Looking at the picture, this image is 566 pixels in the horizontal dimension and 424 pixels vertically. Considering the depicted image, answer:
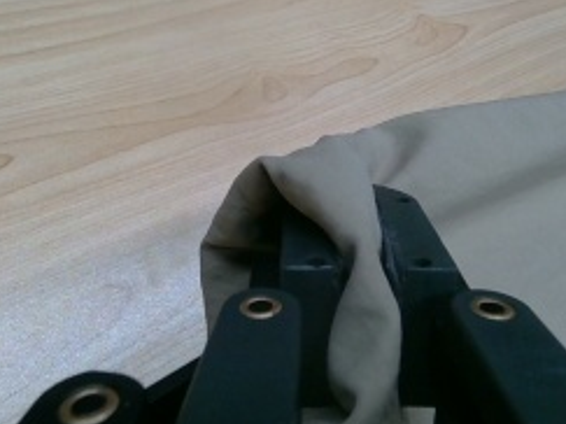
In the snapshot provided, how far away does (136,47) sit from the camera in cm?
21.7

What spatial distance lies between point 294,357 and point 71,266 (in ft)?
0.39

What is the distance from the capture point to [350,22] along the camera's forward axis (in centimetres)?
25.5

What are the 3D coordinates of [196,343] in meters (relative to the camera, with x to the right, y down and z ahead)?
(-0.026, 0.041, 0.158)

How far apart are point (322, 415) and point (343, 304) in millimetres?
19

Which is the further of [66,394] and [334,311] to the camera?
[334,311]

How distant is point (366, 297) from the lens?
83 millimetres

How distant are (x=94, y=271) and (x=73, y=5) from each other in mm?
130

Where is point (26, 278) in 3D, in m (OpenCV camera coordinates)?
(-0.079, 0.021, 0.158)

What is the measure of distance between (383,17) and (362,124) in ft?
0.26

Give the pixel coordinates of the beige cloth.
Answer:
[548, 189]

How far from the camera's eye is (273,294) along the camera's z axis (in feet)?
0.26

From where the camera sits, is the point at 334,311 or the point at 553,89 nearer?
the point at 334,311

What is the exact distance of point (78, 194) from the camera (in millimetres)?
176

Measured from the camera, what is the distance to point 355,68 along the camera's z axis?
0.24 m

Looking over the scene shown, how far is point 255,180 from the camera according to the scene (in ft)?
0.37

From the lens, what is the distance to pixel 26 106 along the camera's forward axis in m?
0.19

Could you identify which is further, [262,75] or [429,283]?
[262,75]
